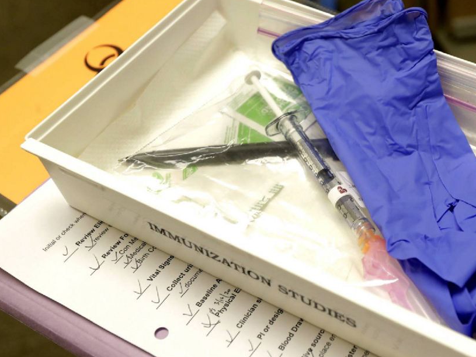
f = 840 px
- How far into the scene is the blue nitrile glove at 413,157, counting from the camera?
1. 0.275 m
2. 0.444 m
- 2
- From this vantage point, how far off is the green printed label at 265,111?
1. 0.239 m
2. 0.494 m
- 2
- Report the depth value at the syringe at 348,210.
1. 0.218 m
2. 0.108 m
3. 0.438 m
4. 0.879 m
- 3
